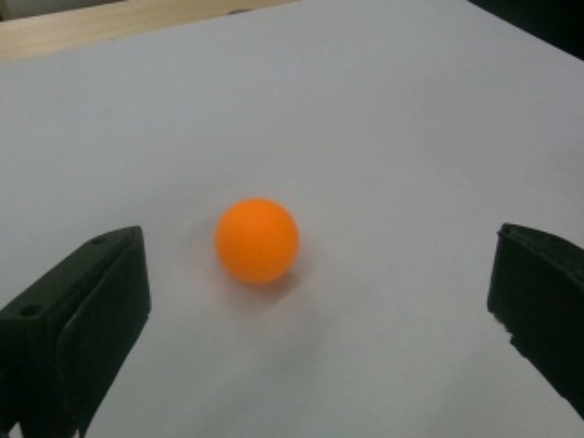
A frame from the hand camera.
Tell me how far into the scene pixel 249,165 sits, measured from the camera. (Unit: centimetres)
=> Estimated at 25 cm.
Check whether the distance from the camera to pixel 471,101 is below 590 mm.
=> Yes
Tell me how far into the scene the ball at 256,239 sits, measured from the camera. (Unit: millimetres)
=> It's about 173 mm away.
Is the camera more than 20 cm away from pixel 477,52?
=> Yes
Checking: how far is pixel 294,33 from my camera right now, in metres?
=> Roughly 0.36 m.
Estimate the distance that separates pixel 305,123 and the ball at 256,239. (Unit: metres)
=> Somewhere around 0.14 m.
